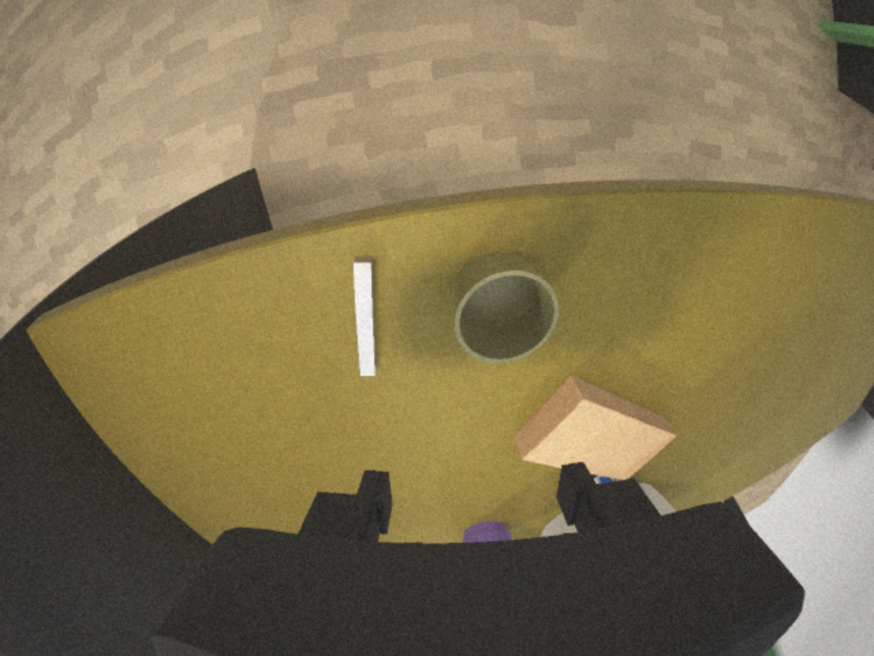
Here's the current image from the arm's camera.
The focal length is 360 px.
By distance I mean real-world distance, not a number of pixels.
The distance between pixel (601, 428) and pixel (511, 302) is 0.140 meters.
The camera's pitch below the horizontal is 56°.
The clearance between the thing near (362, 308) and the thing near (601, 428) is 0.139 meters.
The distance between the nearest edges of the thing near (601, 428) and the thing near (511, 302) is 0.072 meters.
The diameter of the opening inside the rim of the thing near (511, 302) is 0.054 meters.
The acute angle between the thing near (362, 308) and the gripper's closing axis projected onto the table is 84°.
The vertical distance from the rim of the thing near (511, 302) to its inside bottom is 0.028 meters.
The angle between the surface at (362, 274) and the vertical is 90°.
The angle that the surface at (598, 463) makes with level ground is 0°.
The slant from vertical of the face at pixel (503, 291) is 90°.
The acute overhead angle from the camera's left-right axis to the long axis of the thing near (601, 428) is 29°.
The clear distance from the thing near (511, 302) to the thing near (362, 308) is 0.046 meters.
